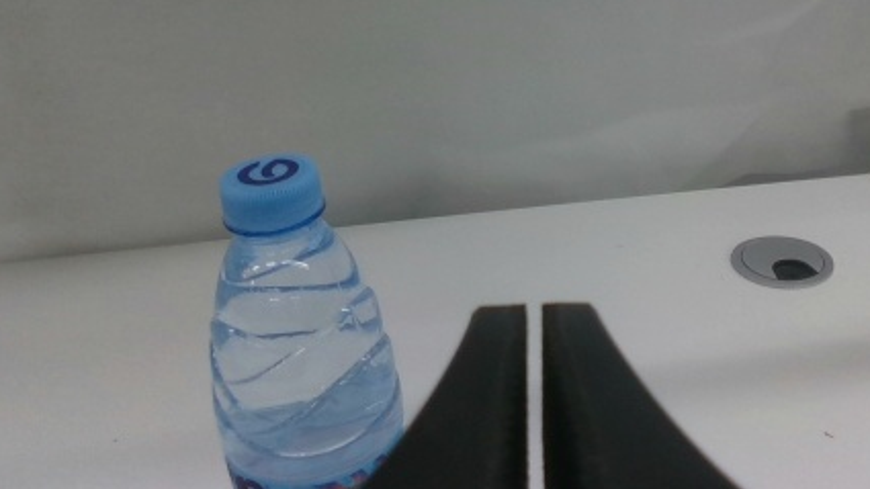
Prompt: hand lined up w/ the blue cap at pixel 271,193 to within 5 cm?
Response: nope

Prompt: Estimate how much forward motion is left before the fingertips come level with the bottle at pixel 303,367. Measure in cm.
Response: 14.2 cm

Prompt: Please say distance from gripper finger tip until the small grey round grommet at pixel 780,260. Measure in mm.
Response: 449 mm

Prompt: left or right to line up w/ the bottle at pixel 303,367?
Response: left

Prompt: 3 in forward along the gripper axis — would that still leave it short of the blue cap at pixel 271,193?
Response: yep

